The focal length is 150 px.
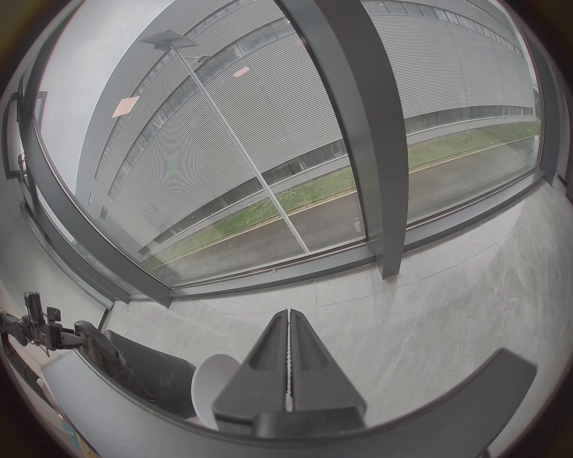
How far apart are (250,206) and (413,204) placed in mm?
590

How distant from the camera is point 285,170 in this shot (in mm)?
420

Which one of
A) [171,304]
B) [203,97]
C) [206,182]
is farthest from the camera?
[171,304]

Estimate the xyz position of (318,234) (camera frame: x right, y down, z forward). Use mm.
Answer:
(125, 19, 583)

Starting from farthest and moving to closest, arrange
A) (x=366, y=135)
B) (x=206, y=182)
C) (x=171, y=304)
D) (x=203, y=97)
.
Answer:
(x=171, y=304) → (x=206, y=182) → (x=203, y=97) → (x=366, y=135)

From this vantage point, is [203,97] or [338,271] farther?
[338,271]

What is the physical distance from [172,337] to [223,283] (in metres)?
0.57

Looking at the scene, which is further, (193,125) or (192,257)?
(192,257)

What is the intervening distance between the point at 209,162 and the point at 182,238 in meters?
0.42

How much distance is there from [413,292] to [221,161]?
28.92 inches

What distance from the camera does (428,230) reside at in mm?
464

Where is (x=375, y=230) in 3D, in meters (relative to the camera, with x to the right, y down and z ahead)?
(0.257, 0.003, 0.403)

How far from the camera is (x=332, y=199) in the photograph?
476 millimetres

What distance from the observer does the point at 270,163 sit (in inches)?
15.99

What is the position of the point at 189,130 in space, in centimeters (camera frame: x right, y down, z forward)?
(-26.1, -26.9, 33.7)

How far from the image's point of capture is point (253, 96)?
0.947 ft

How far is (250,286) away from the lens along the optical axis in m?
0.71

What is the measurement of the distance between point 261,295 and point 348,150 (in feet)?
2.21

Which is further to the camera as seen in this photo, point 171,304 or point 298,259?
point 171,304

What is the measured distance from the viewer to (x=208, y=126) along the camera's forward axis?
1.097 ft

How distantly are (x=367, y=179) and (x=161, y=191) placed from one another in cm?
66.4

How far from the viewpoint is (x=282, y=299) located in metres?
0.63

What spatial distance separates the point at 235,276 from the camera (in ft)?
2.57
